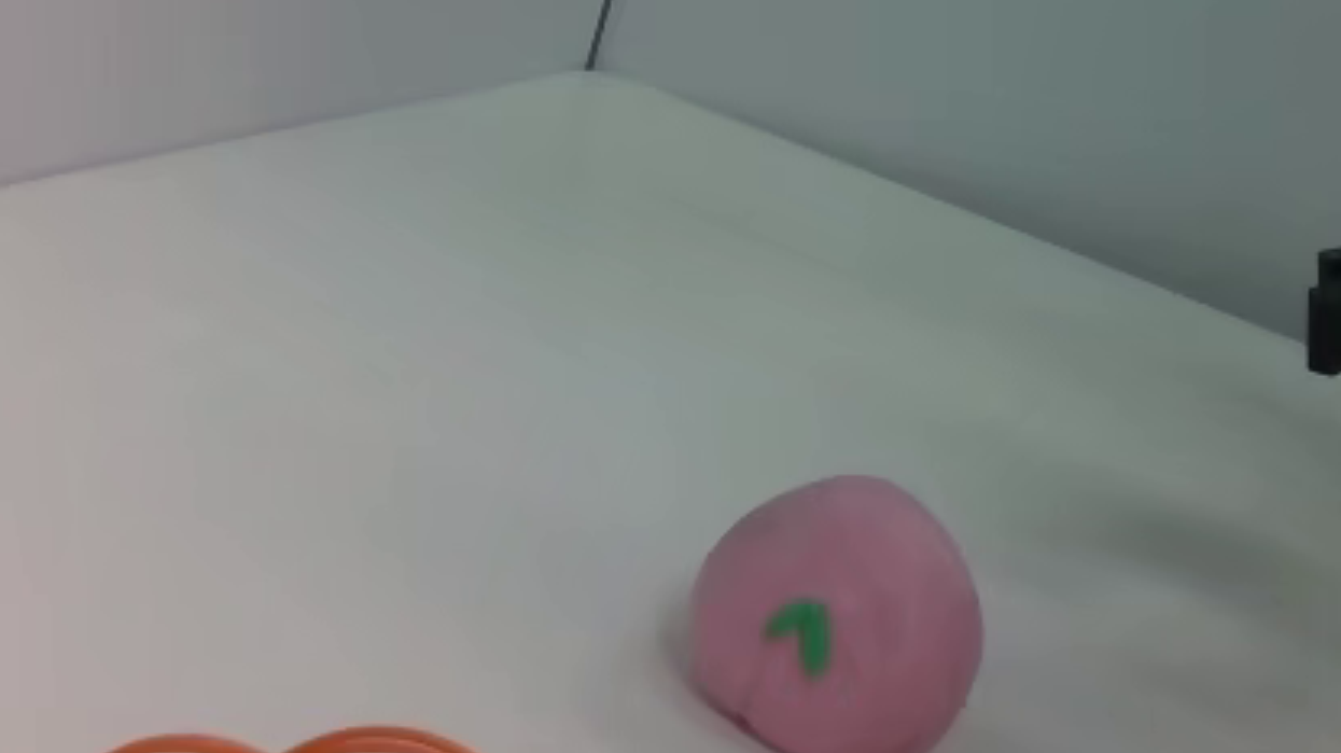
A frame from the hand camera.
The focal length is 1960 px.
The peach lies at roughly 41 cm from the camera.
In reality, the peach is 7 cm wide.
